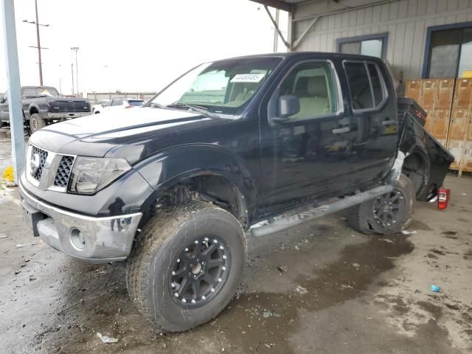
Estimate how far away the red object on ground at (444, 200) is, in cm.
546.5
